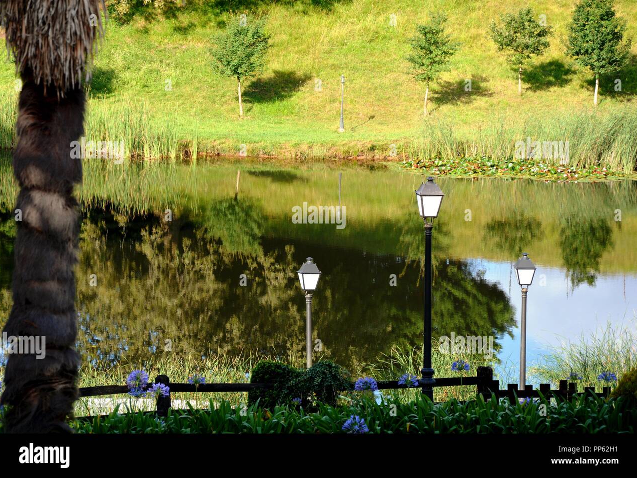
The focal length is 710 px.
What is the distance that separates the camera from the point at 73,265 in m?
4.09

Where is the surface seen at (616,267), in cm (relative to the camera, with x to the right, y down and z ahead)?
(632, 60, 1514)

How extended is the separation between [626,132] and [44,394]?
25.5 m

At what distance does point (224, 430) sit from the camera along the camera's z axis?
16.5ft

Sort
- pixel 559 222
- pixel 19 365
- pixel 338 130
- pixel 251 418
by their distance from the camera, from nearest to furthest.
1. pixel 19 365
2. pixel 251 418
3. pixel 559 222
4. pixel 338 130

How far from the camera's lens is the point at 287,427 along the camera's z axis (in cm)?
505

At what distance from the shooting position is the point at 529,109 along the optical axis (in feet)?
114

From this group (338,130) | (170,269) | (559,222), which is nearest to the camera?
(170,269)

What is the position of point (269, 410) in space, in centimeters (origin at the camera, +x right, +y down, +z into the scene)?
(-40, 139, 581)

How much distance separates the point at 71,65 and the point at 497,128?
25761 mm

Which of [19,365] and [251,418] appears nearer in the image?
[19,365]

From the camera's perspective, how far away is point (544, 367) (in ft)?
31.1

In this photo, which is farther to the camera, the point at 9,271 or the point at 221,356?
the point at 9,271

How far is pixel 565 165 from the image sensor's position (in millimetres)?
26403

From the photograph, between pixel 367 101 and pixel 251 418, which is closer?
pixel 251 418

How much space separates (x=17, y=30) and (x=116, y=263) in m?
11.2

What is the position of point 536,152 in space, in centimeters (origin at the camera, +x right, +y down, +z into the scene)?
(832, -328, 2723)

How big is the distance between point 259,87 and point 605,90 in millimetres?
18521

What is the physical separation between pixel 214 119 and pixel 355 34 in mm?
12870

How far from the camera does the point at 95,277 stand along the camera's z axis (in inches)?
532

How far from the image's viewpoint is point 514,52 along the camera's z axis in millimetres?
40684

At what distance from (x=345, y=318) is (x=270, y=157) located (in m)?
20.2

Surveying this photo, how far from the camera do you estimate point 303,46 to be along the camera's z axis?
42.4 metres
